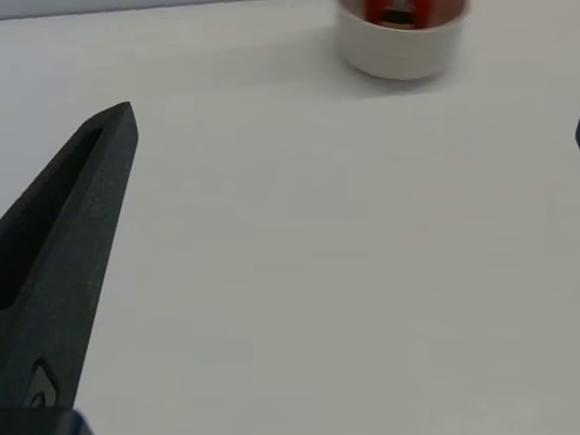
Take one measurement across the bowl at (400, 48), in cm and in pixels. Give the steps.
Physical span ≈ 10.0 cm
Edge pixels: (336, 23), (461, 31)
Apparent span = √((461 - 336)² + (31 - 23)²) = 125 px
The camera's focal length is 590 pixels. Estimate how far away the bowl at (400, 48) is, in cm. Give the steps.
Distance from the camera = focal length × physical span / apparent span = 590 × 10.0 / 125 = 47.2 cm
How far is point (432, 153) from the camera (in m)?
0.437
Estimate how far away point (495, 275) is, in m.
0.361
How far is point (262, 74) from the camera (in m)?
0.508
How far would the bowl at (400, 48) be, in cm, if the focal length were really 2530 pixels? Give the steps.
Distance from the camera = focal length × physical span / apparent span = 2530 × 10.0 / 125 = 202.4 cm
